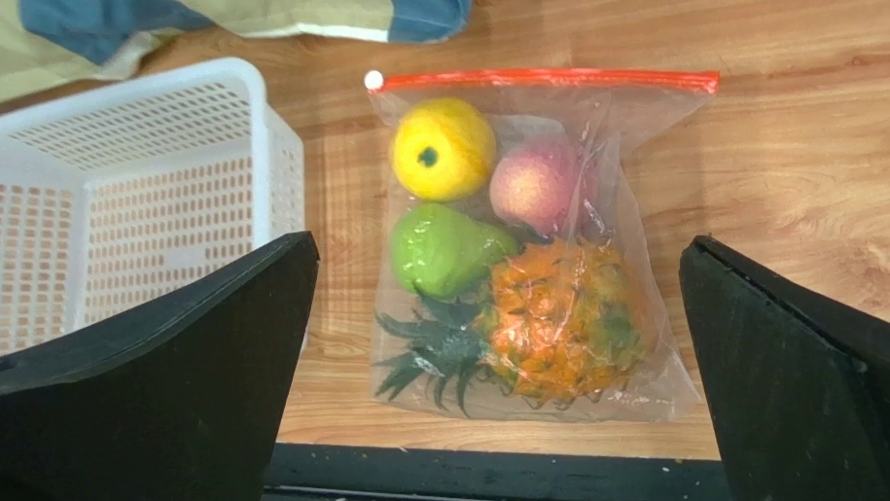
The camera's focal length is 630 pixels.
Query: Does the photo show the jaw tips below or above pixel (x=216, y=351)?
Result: In the photo, the jaw tips are above pixel (x=216, y=351).
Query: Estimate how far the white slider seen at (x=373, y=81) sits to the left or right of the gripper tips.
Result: 9.7cm to the left, approximately.
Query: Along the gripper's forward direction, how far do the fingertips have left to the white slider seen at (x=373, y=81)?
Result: I'd say 29.3cm.
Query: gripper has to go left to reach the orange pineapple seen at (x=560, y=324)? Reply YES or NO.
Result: NO
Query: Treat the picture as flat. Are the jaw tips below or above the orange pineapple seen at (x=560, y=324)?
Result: In the picture, the jaw tips are above the orange pineapple seen at (x=560, y=324).
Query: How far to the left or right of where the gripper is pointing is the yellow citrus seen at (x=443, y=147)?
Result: About 3.6cm to the left.
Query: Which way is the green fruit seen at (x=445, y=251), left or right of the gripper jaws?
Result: Should be left.
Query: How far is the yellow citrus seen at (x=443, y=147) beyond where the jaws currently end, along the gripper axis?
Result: It's 20.8cm.
